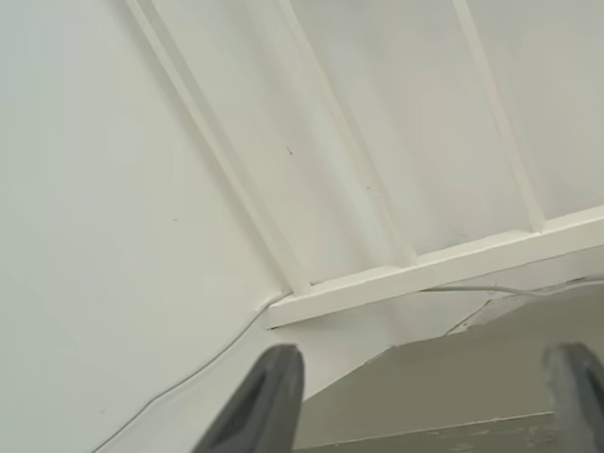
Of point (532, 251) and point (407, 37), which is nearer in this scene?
point (532, 251)

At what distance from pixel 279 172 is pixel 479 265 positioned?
351 millimetres

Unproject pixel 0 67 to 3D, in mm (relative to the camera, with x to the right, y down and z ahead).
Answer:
(-374, -199, 876)

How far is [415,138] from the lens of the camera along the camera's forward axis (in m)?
1.050

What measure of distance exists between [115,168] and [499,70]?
58.5cm

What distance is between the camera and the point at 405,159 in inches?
42.21

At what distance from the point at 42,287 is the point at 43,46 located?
318mm

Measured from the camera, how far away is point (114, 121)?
3.021 feet

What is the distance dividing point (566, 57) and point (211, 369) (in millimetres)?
727

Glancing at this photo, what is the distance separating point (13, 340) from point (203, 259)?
0.282m

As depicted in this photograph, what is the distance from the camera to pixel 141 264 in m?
0.949

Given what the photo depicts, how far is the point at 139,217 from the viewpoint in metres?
0.942

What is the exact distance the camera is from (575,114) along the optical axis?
3.037ft

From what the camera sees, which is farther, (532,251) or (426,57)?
(426,57)

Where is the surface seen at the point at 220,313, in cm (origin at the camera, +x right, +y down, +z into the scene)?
(-12.2, 13.6, 99.1)

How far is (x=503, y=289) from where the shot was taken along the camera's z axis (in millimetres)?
1026

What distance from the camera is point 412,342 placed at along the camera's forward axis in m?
1.066

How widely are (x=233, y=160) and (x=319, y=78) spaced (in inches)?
7.41

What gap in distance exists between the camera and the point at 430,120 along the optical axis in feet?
3.365

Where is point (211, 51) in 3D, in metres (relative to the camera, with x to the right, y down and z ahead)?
(-0.119, -0.246, 0.940)
